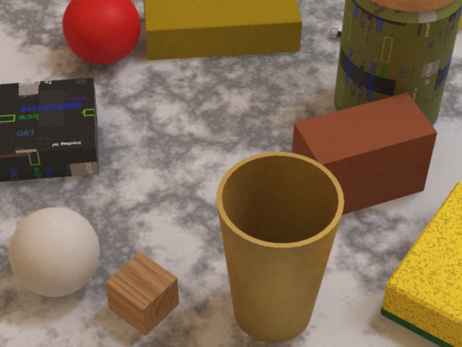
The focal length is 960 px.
depth of the box at [220, 27] - 76 centimeters
depth of the block at [371, 150] - 63 centimeters
depth of the ball at [54, 251] - 58 centimeters
